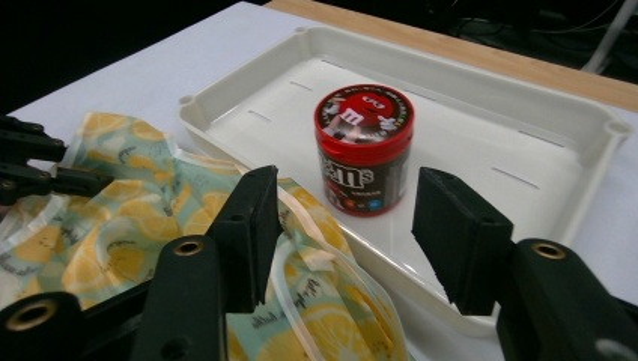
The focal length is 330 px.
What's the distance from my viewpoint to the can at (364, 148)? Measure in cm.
roughly 19.1 cm
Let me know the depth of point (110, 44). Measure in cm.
roughly 58.7 cm
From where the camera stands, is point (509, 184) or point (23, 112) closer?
point (509, 184)
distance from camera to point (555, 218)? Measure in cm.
roughly 22.6 cm
